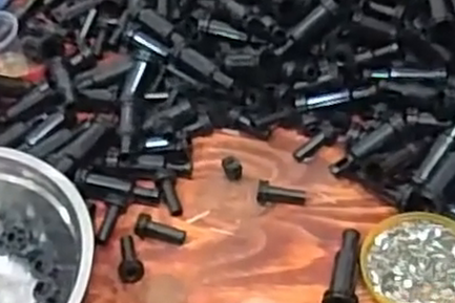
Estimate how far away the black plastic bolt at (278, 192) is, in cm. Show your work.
Endpoints: (256, 192), (306, 199)
Actual size ≈ 3.9 cm
Size in the image = sqrt((306 - 256)^2 + (199 - 192)^2) = 50 px
Focal length ≈ 760 px
Depth = focal length * actual size / size in the image = 760 * 3.9 / 50 = 59.3 cm
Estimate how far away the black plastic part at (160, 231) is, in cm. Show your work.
Endpoints: (135, 222), (184, 243)
Actual size ≈ 4.1 cm
Size in the image = sqrt((184 - 135)^2 + (243 - 222)^2) = 53 px
Depth = focal length * actual size / size in the image = 760 * 4.1 / 53 = 58.8 cm
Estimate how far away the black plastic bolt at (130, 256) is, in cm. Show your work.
Endpoints: (130, 234), (130, 283)
Actual size ≈ 3.6 cm
Size in the image = 283 - 234 = 49 px
Depth = focal length * actual size / size in the image = 760 * 3.6 / 49 = 55.8 cm
